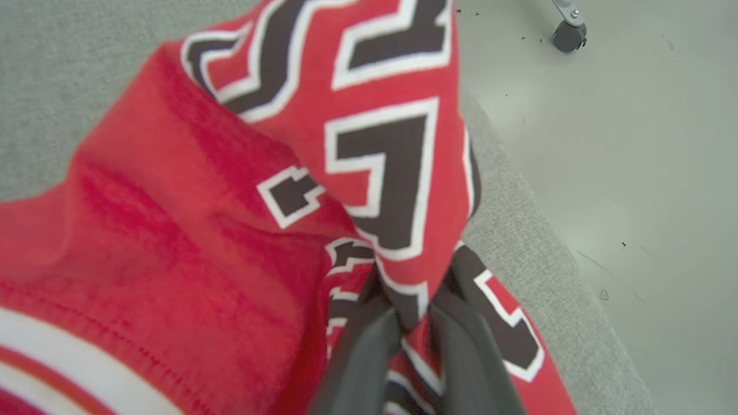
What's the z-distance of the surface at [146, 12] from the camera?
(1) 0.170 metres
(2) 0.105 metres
1
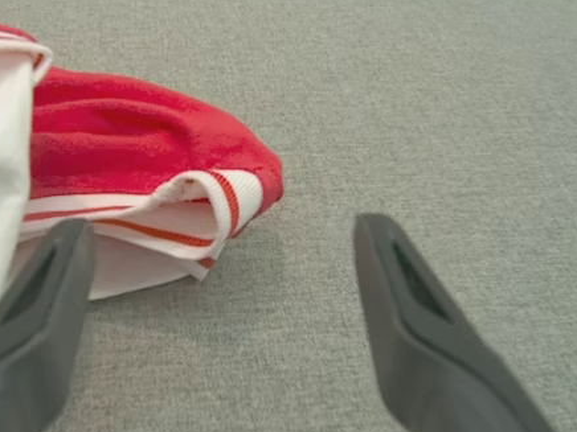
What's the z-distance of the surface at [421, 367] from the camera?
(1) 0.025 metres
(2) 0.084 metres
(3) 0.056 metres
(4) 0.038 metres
2
